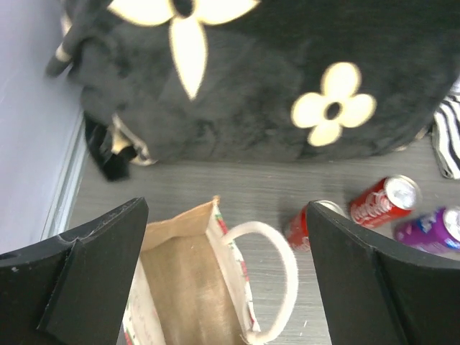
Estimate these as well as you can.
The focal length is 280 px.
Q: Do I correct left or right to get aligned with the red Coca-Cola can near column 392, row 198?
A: Right.
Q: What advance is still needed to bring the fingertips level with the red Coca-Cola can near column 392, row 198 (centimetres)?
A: 15 centimetres.
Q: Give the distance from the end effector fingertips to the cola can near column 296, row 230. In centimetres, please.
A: 30 centimetres.
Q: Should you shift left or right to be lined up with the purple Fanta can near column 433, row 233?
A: Right.
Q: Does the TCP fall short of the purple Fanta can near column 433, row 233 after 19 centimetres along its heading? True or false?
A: False.
